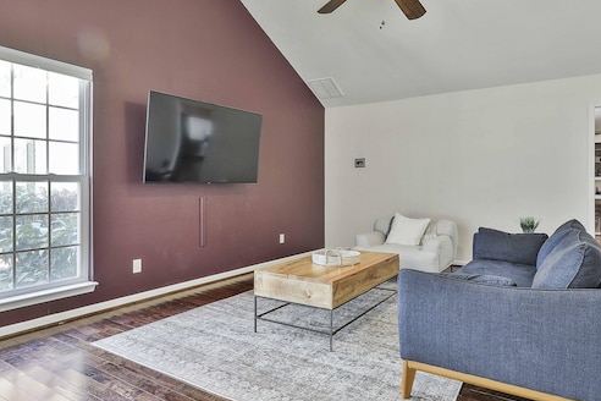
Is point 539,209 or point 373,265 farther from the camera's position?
point 539,209

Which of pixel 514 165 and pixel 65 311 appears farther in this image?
pixel 514 165

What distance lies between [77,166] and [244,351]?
84.9 inches

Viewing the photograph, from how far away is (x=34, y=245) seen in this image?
320cm

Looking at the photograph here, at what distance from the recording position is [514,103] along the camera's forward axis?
4762 mm

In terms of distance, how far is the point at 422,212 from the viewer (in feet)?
18.0

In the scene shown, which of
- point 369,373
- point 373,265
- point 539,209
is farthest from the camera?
point 539,209

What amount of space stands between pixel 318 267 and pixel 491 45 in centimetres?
333

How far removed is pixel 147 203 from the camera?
12.8 feet

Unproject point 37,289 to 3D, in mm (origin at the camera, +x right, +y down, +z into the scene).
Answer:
(-2041, 688, 3199)

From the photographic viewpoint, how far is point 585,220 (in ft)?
14.3

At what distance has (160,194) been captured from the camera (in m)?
4.03

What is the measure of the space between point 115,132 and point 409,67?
11.8 feet

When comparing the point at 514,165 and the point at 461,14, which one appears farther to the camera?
the point at 514,165

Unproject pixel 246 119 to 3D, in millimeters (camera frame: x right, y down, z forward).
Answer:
(-633, -970, 4626)

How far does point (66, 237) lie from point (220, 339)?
1.63 meters

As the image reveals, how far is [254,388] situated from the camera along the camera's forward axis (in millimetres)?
2143

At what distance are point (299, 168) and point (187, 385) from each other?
408 centimetres

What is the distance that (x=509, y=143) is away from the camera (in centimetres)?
480

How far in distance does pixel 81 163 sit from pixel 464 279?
10.5 feet

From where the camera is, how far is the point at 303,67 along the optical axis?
18.4 ft

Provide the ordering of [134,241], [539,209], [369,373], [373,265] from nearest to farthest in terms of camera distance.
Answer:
1. [369,373]
2. [373,265]
3. [134,241]
4. [539,209]

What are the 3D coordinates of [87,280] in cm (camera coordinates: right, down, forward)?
(-182, 69, 349)
